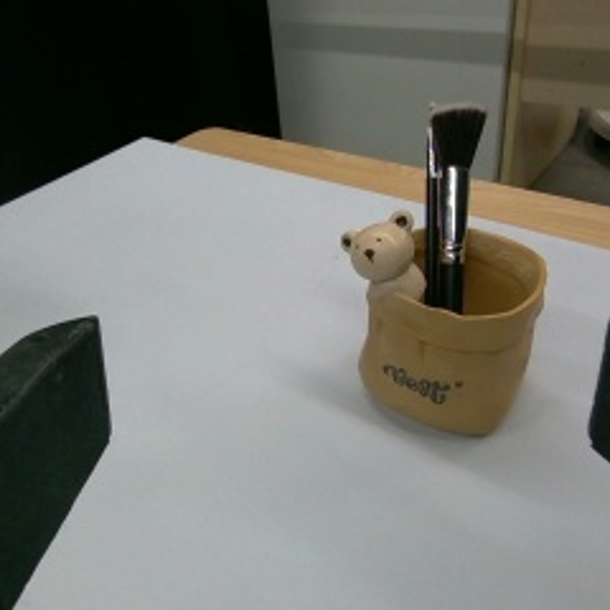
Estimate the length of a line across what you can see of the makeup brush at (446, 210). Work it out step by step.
Physical size ≈ 8.3 cm
Edges: (438, 281), (459, 104)
Size in pixels = √((459 - 438)² + (281 - 104)²) = 178 px
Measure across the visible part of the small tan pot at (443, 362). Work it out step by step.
Physical size ≈ 7.2 cm
Edges: (369, 307), (529, 347)
Size in pixels = √((529 - 369)² + (347 - 307)²) = 165 px
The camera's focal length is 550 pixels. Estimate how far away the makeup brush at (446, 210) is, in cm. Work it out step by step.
Distance = focal length × physical size / size in pixels = 550 × 8.3 / 178 = 25.6 cm
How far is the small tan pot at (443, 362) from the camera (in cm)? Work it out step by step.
Distance = focal length × physical size / size in pixels = 550 × 7.2 / 165 = 24.0 cm
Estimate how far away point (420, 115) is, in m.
1.535
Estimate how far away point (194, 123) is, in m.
1.647
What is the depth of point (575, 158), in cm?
178.5
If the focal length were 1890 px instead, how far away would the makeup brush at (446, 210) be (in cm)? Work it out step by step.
Distance = focal length × physical size / size in pixels = 1890 × 8.3 / 178 = 88.1 cm
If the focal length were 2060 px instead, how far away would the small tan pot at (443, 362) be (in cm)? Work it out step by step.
Distance = focal length × physical size / size in pixels = 2060 × 7.2 / 165 = 89.9 cm
